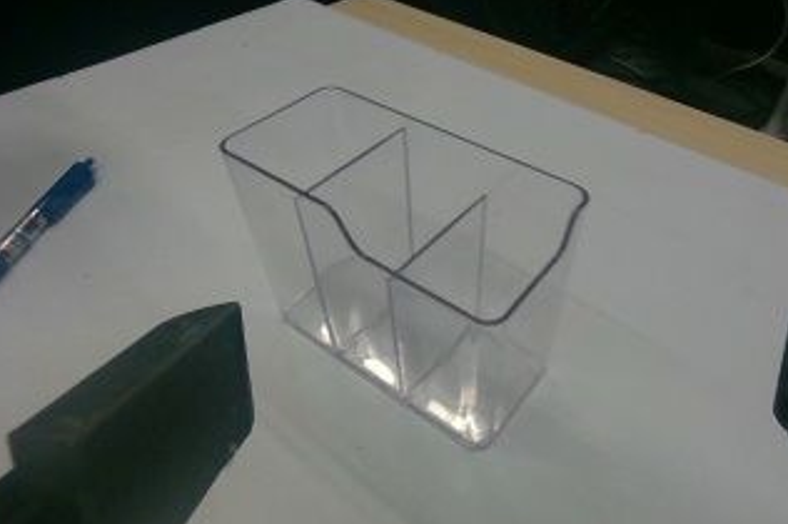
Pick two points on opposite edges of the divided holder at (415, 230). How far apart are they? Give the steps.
Actual size ~ 11.1 cm
Edges: (341, 359), (435, 131)
Apparent size = sqrt((435 - 341)**2 + (359 - 131)**2) = 247 px
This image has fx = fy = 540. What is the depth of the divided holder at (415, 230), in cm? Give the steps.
Distance from the camera = focal length * actual size / apparent size = 540 * 11.1 / 247 = 24.3 cm
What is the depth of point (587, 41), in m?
1.754
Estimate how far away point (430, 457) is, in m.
0.228
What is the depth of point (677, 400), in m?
0.248
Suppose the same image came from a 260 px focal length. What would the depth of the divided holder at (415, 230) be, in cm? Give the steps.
Distance from the camera = focal length * actual size / apparent size = 260 * 11.1 / 247 = 11.7 cm
